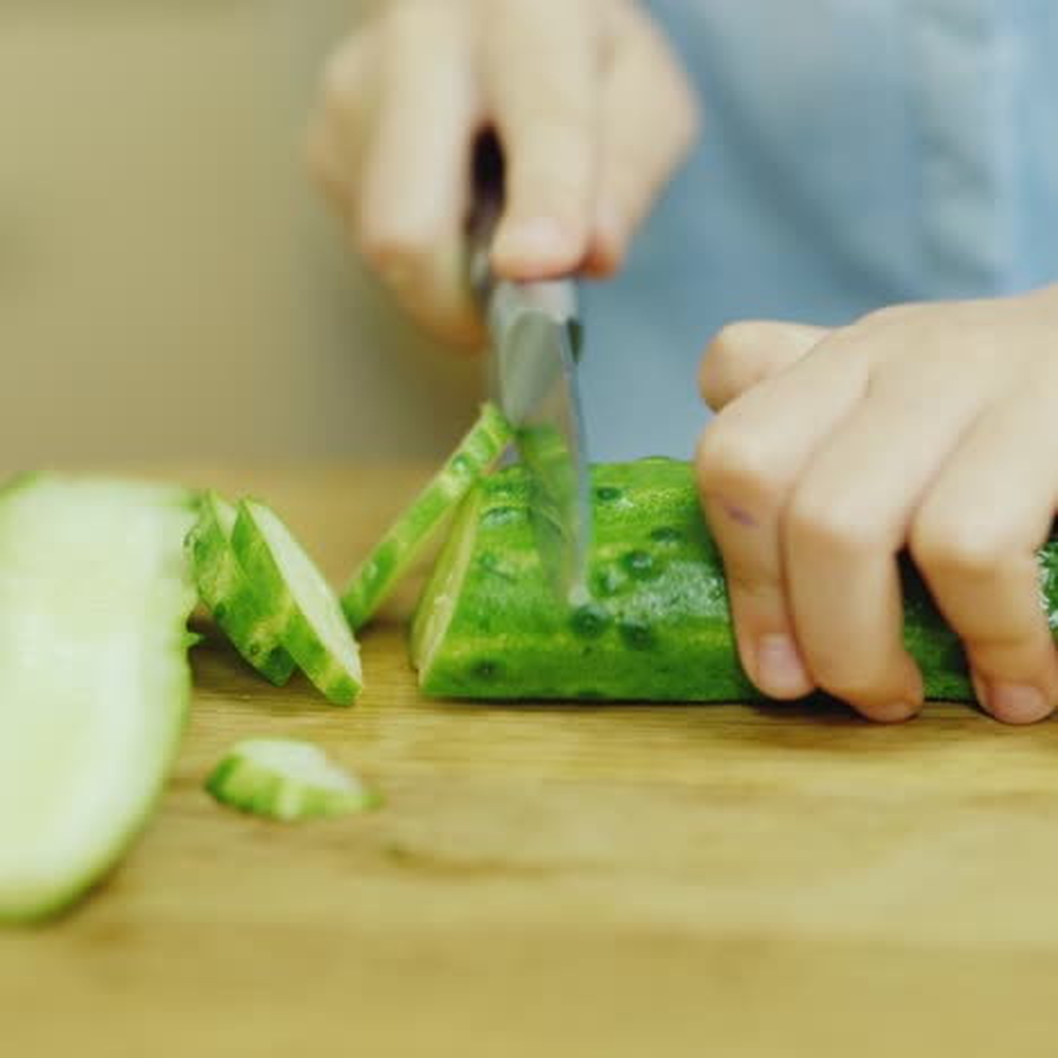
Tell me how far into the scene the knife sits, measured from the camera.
16.9 inches.
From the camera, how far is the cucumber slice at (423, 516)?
16.4 inches.
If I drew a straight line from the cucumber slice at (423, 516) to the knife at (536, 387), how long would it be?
1.3 inches.
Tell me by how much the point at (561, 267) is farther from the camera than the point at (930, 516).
3.6 inches.
